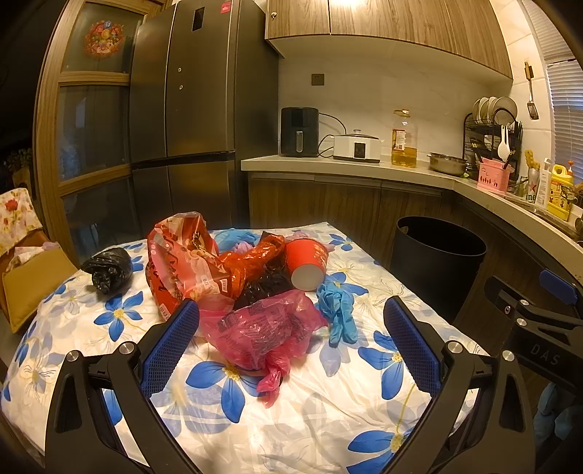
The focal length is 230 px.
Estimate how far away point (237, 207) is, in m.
1.050
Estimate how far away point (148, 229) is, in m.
1.177
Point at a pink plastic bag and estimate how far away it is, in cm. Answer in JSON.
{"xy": [262, 332], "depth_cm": 20.0}
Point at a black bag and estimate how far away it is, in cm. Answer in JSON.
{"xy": [108, 270], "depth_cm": 28.3}
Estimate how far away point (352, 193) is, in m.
0.950
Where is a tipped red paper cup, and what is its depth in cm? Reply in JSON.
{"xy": [306, 263], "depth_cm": 33.4}
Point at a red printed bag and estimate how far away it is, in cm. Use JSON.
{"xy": [186, 263], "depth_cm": 24.8}
